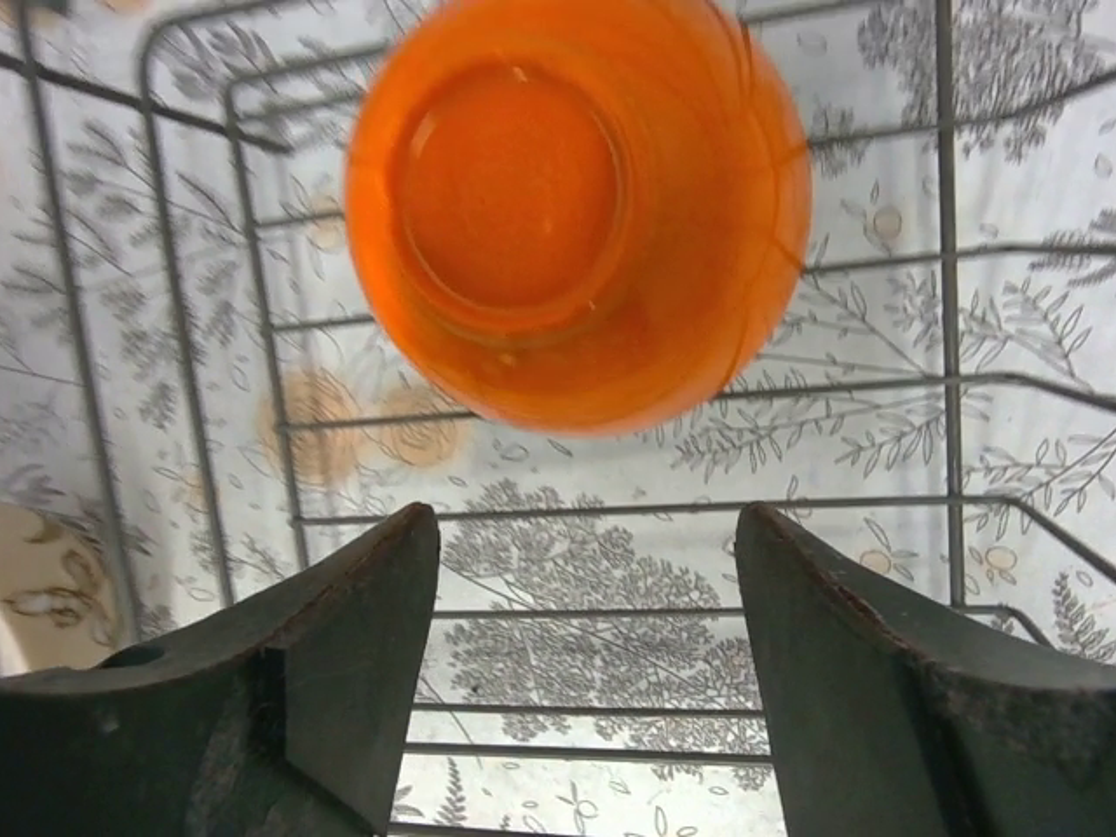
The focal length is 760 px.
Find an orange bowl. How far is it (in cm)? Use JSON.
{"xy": [579, 152], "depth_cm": 14.3}
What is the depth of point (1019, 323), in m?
0.201
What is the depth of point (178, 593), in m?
0.279
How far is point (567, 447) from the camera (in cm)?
23.5
